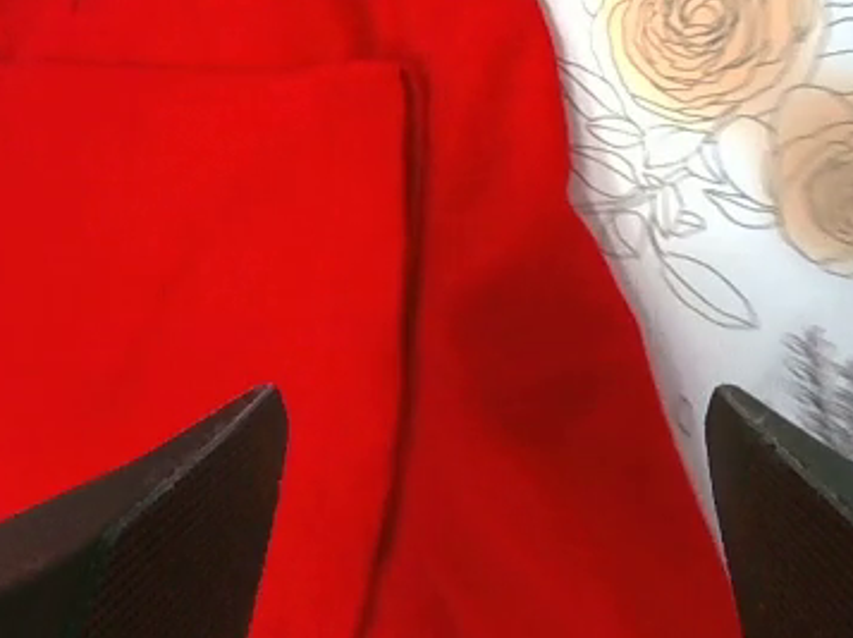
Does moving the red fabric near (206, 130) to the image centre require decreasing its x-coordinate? no
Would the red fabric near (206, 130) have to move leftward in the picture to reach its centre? no
